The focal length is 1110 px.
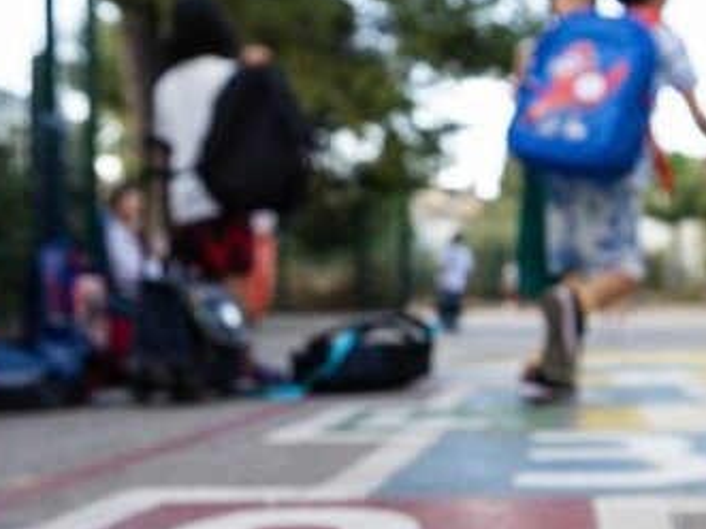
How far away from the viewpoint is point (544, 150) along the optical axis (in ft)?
13.1

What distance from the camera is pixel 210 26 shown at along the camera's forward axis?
5693 mm

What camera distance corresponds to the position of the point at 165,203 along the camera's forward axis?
573cm

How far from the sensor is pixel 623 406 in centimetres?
417

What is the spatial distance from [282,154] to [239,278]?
0.97 m

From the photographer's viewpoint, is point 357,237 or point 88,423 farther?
point 357,237

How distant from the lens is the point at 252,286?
670cm

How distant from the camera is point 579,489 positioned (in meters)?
2.40

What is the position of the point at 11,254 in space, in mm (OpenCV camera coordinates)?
(-1787, -35, 6547)

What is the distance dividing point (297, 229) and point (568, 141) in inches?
594

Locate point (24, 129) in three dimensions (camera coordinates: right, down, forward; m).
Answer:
(-1.75, -0.73, 6.69)

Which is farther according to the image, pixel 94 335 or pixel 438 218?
pixel 438 218

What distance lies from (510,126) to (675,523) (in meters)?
2.36

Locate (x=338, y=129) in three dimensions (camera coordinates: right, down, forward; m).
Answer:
(-0.12, -1.84, 15.69)

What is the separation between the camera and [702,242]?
29.7 m

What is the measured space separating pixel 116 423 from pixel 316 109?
10.5m

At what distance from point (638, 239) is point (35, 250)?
311 centimetres

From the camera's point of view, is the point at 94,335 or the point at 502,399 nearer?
the point at 502,399

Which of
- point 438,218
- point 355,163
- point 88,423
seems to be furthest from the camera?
point 438,218

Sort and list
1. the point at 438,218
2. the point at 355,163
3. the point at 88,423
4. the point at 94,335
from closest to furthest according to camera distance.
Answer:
the point at 88,423 → the point at 94,335 → the point at 355,163 → the point at 438,218

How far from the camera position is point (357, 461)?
300 cm

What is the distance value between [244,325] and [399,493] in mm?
3093

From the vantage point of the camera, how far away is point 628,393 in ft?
15.4
